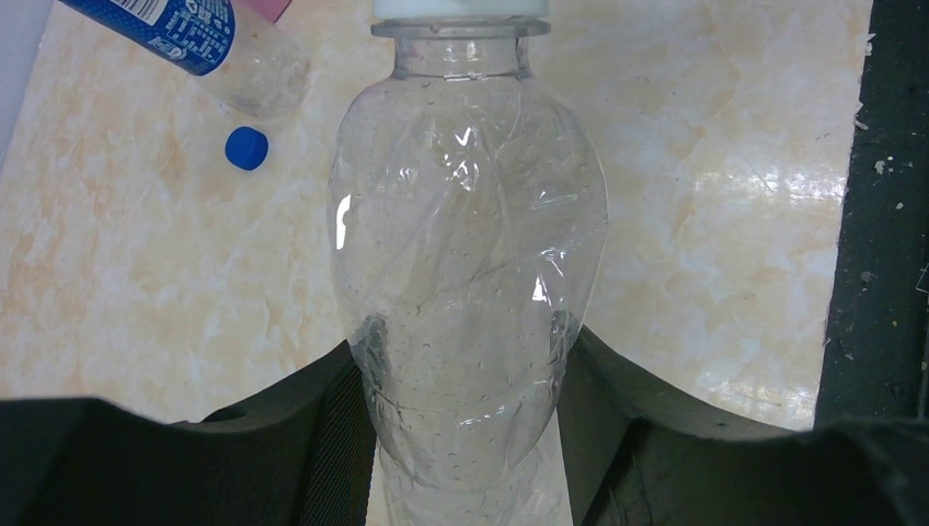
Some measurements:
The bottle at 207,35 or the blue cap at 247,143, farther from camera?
the blue cap
